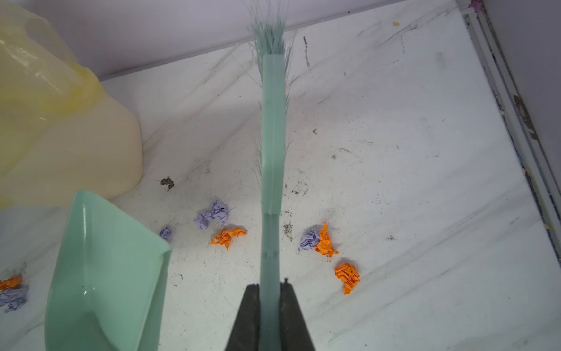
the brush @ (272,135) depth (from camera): 9 cm.
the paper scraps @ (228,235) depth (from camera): 37 cm.
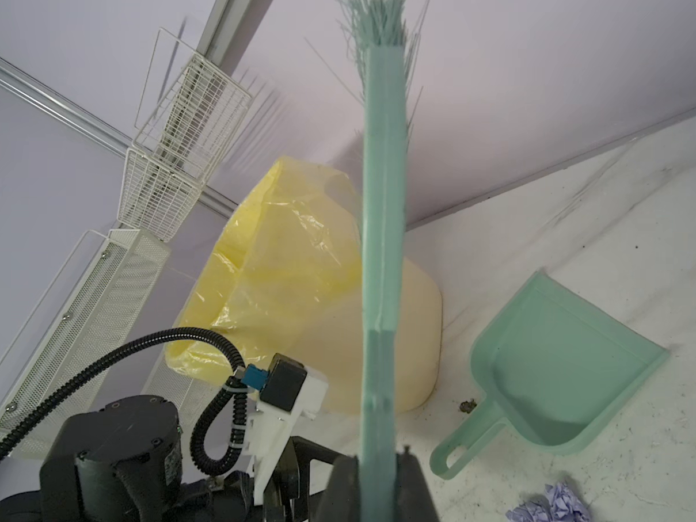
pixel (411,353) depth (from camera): 45 cm.
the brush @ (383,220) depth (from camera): 9 cm.
